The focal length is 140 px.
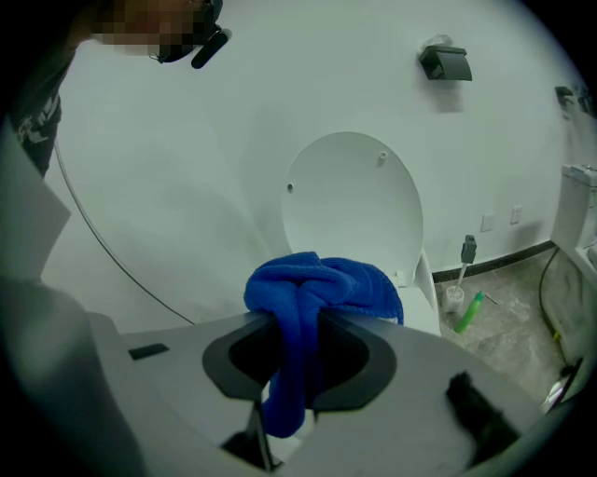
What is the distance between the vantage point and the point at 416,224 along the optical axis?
25.7 centimetres

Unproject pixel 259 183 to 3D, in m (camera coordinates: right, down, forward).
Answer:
(-0.210, -0.278, 0.694)

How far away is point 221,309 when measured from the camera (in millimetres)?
554

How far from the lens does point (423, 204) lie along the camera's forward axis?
0.456 meters

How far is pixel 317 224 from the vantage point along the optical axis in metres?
0.392

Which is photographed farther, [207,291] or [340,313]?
[207,291]

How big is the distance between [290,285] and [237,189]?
0.804m

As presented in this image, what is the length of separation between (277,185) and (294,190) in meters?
0.330

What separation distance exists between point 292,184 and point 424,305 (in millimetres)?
437

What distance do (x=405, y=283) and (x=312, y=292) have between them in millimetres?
332

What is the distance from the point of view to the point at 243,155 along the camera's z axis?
64.1 centimetres

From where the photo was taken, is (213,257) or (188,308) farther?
(213,257)

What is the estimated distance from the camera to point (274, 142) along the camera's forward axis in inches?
22.28

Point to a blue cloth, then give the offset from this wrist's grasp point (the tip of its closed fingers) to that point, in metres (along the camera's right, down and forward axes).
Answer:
(322, 279), offset (0.022, -0.023, -0.011)

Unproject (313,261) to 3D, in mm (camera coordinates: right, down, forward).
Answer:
(11, 19, 107)

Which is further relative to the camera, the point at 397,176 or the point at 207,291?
the point at 207,291

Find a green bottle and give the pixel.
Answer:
(468, 315)

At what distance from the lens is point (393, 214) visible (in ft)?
0.930

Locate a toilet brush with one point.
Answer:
(466, 257)

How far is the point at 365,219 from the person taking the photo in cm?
32.7
